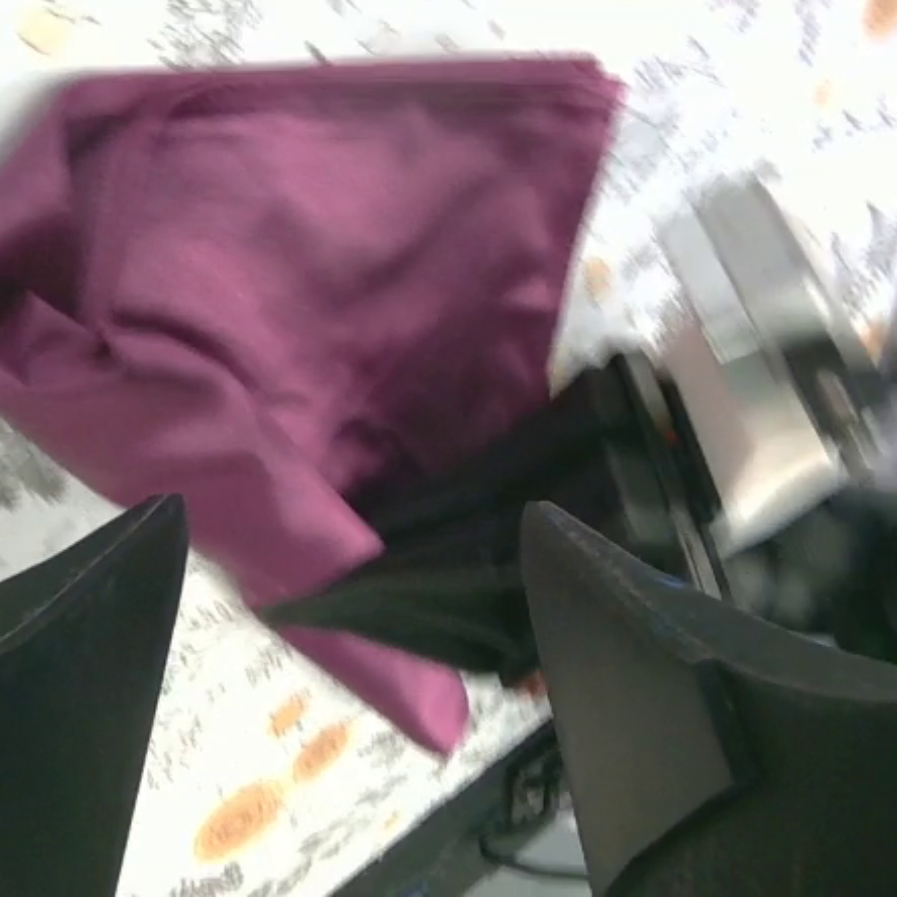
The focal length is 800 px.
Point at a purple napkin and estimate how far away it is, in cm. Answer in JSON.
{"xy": [263, 295], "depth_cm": 21.3}
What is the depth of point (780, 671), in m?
0.07
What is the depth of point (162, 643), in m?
0.13
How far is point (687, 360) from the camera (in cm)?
19.7
